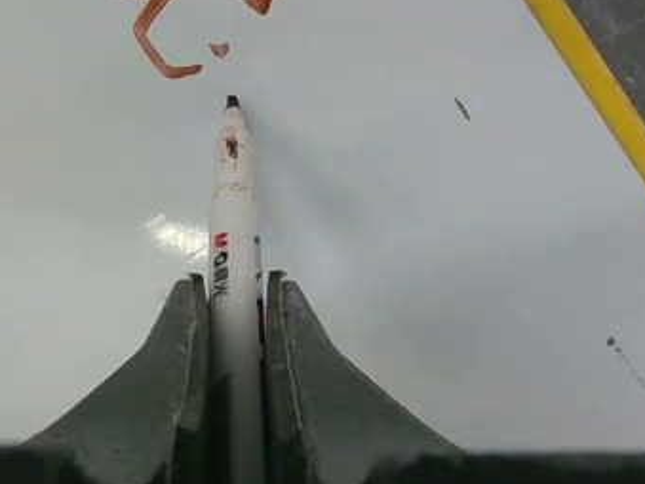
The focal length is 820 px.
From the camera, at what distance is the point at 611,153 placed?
17.4 centimetres

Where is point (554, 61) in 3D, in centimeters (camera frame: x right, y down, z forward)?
(4.6, -3.6, 16.9)

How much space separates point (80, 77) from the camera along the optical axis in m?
0.194

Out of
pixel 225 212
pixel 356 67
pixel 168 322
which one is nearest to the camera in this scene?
pixel 168 322

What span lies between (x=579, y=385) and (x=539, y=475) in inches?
6.83

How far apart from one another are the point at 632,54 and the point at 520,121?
25.9 centimetres

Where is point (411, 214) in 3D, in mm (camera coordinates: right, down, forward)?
(20, -6, 190)

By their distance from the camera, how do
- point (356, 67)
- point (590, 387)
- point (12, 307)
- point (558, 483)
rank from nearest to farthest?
point (558, 483) → point (356, 67) → point (590, 387) → point (12, 307)

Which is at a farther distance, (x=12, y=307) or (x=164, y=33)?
(x=12, y=307)

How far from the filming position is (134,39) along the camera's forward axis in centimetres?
18.7

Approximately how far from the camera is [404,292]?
199 millimetres

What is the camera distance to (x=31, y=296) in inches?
8.94

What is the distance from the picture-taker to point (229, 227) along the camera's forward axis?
0.152m

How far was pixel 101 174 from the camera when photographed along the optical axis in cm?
20.5

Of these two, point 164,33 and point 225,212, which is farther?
point 164,33

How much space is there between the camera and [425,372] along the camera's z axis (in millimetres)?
207

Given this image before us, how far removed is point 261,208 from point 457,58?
59 mm

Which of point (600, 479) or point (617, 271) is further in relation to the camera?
point (617, 271)

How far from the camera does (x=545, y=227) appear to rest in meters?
0.184

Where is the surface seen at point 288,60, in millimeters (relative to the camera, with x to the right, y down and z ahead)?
(-8, -40, 181)

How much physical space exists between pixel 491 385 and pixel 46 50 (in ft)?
0.443

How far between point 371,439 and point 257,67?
0.121 meters

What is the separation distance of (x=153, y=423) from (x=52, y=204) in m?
0.144
